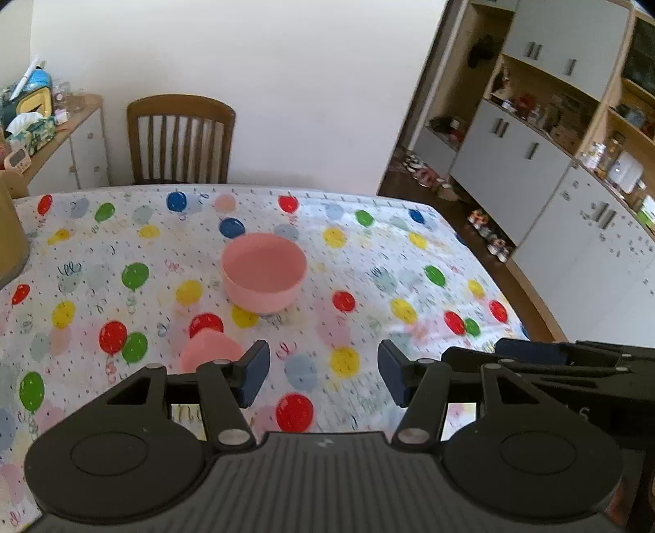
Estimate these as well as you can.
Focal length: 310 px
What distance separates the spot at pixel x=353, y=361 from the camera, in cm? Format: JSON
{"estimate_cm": 38.2}

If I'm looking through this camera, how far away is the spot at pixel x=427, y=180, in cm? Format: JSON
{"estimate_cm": 263.9}

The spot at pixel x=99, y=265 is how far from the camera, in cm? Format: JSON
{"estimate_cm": 37.5}

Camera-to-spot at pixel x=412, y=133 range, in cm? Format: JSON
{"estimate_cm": 291.7}

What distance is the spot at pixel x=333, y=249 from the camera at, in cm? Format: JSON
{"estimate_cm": 52.4}

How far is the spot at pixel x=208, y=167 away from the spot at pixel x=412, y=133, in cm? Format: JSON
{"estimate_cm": 254.8}

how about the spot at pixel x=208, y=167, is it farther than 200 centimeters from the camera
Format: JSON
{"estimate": false}

